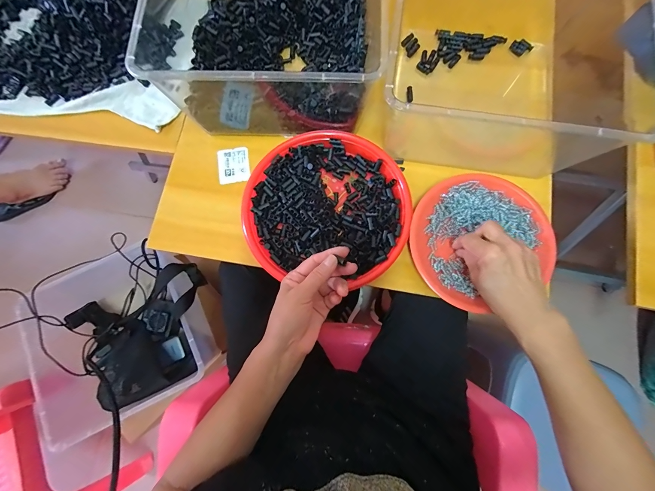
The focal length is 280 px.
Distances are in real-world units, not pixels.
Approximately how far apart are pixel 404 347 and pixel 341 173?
29.2cm

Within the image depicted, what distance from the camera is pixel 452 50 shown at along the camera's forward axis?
468 millimetres

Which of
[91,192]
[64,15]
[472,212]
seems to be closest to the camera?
[472,212]

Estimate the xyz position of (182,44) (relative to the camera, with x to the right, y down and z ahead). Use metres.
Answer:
(-0.260, -0.360, 0.497)

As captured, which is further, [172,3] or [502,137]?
[172,3]

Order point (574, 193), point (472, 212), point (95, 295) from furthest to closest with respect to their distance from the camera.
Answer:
point (574, 193)
point (95, 295)
point (472, 212)

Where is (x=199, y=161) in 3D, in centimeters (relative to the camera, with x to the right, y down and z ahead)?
(-20.7, -13.6, 45.1)

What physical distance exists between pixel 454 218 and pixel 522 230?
0.093m

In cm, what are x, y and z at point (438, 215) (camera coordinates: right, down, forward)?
(16.5, -4.4, 41.2)

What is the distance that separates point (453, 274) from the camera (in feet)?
1.298

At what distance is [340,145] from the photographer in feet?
1.406

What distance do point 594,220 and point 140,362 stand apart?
110.9 cm

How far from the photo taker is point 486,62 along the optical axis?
0.466 m

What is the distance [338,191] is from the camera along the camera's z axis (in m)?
0.431

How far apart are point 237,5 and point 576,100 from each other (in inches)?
22.57

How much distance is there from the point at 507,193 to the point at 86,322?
0.878m

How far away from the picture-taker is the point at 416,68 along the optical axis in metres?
0.471

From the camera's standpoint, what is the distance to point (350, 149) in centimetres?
43.0

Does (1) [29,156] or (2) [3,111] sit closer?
(2) [3,111]

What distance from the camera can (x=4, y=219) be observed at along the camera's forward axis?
981mm

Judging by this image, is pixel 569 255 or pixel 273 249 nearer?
pixel 273 249

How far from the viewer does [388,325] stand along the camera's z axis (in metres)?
0.503

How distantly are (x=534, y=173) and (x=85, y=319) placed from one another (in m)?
0.933
